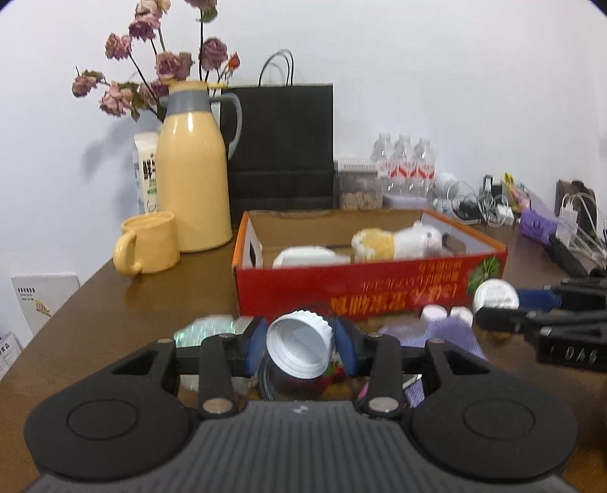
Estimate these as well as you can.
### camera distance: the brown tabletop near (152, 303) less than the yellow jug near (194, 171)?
yes

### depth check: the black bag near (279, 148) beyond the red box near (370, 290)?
yes

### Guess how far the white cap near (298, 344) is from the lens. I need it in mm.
About 147 mm.

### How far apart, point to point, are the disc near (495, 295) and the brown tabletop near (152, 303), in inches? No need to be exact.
Close to 15 in.

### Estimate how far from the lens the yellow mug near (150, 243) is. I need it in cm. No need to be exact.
Approximately 39 cm.

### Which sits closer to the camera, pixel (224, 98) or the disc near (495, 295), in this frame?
The nearer one is the disc near (495, 295).

